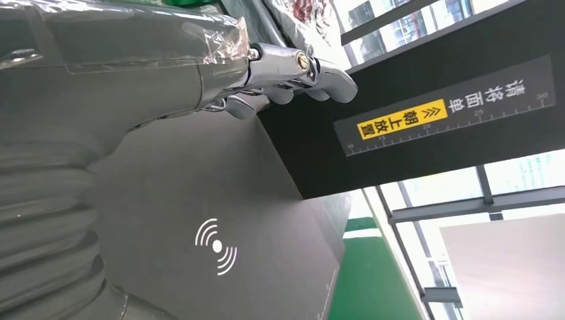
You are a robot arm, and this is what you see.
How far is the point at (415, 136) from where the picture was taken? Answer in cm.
33.2 centimetres
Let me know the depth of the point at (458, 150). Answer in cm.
32.2 centimetres
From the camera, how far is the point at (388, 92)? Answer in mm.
319 millimetres
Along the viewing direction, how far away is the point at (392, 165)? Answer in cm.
36.1 centimetres
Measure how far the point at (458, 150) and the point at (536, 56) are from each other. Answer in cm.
11.0 centimetres
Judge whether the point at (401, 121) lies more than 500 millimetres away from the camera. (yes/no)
no
